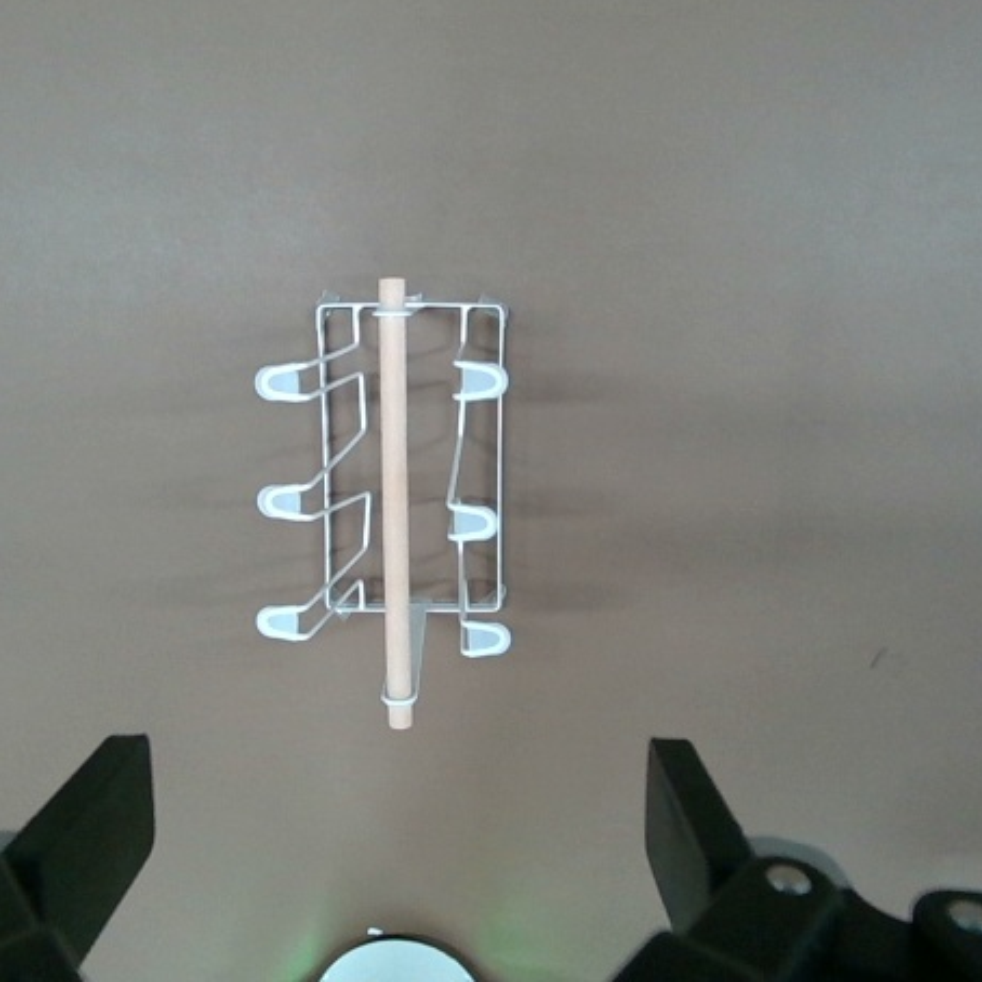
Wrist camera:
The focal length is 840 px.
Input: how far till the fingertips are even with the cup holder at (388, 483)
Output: 28.6cm in the pointing direction.
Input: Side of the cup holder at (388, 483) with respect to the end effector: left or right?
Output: Hmm, left.
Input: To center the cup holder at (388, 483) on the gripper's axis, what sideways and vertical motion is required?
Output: You'd move 2.4cm to the left and 3.1cm up.
